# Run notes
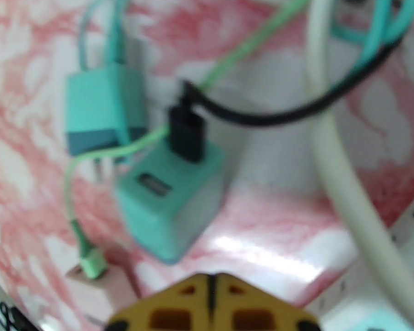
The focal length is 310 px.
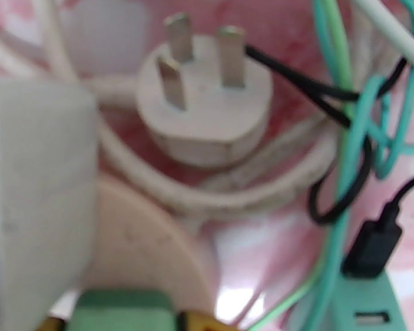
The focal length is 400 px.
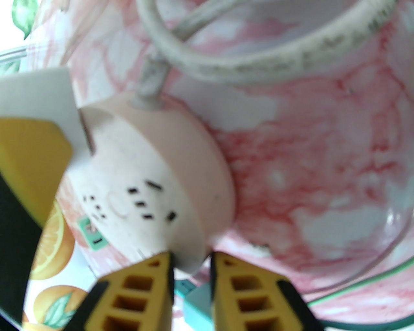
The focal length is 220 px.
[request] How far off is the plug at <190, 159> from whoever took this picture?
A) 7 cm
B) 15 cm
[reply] A
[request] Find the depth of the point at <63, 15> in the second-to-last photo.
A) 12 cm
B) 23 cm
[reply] A
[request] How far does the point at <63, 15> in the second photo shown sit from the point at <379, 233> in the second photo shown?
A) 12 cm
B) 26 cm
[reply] A
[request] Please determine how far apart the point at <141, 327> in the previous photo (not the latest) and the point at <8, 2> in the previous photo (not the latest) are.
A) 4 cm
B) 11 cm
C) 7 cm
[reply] B
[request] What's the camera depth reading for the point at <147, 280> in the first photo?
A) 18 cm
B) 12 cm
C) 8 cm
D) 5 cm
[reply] A
